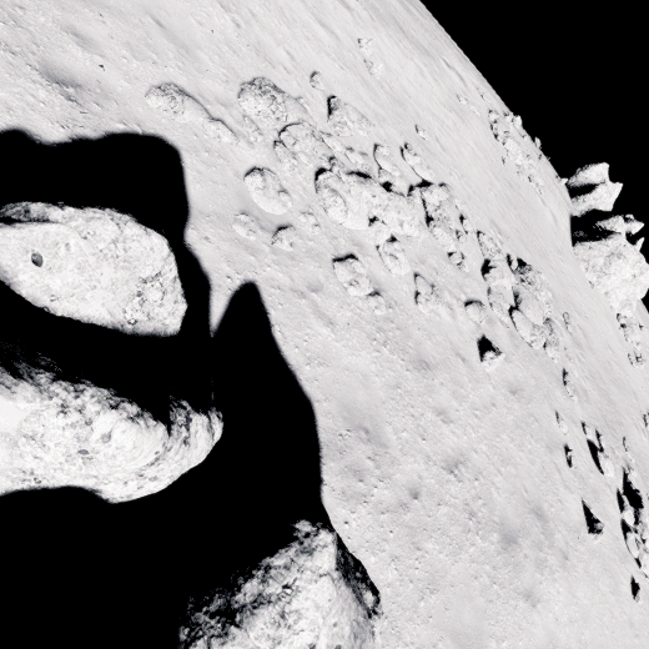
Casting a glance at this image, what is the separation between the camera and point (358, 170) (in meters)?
10.6

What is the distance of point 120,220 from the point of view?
3.14 metres

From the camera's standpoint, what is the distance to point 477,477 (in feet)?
27.3

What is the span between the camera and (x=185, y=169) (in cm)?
691

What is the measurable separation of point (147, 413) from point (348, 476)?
4.21 metres

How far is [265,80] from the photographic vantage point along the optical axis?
9390 mm

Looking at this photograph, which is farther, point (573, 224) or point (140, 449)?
point (573, 224)

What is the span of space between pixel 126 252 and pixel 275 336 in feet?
11.7

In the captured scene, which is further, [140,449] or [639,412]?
[639,412]

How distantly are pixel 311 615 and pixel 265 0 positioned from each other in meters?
14.1

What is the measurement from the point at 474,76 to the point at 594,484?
71.9 ft

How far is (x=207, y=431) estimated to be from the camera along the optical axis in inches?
133

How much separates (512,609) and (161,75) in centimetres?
1194

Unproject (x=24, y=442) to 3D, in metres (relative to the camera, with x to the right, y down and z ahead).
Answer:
(-1.75, 0.70, 2.41)

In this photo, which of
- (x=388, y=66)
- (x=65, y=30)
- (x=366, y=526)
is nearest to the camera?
(x=366, y=526)

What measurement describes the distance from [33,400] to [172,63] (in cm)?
778

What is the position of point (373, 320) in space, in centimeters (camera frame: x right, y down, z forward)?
(106, -7, 837)

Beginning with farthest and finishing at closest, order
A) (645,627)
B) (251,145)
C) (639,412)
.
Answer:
1. (639,412)
2. (645,627)
3. (251,145)

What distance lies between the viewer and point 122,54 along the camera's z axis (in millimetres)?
7190

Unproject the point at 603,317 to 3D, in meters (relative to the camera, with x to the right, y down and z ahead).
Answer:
(15.26, -0.34, 21.02)

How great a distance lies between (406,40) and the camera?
1784 centimetres

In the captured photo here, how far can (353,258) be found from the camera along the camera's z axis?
8.56 metres

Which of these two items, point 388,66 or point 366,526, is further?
point 388,66
